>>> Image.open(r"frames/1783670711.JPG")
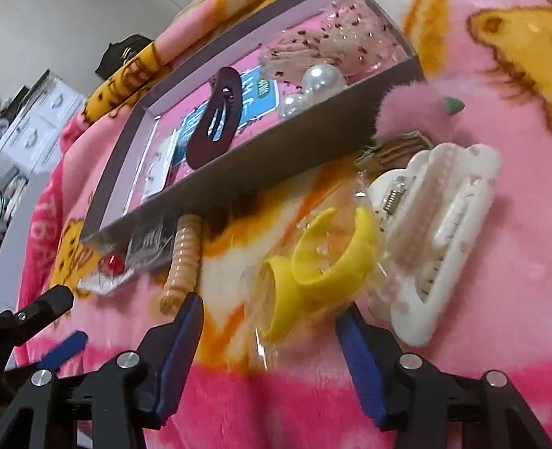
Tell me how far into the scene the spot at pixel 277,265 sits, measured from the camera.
about 12.2 cm
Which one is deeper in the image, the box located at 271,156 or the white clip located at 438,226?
the box
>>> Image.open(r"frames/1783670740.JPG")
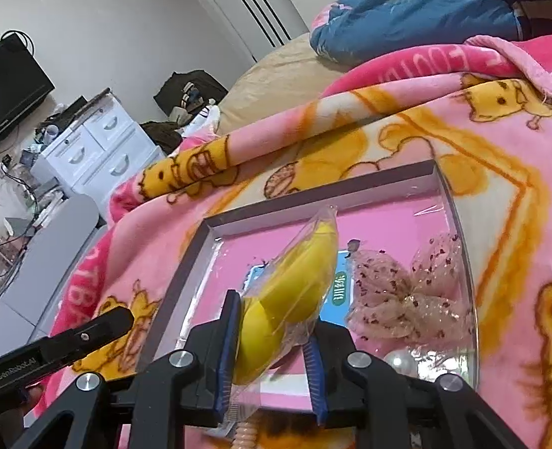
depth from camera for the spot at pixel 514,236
about 20.9 cm
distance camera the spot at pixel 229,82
about 288.3 cm
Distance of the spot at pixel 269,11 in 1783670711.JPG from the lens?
about 28.1 cm
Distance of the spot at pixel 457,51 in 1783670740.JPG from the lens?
about 35.2 cm
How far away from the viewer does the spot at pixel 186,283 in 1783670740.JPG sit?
about 36.3 cm
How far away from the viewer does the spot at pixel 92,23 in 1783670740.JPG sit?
about 155.5 cm
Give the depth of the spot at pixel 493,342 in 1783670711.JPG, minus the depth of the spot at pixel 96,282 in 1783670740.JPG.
-39.3 cm
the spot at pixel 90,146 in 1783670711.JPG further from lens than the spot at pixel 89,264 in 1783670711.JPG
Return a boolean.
true
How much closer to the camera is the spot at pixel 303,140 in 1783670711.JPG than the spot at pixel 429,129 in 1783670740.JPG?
20.5 cm
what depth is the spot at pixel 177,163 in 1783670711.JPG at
about 27.2 cm
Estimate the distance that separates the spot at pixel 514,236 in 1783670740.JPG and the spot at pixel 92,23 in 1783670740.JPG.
about 248.2 cm
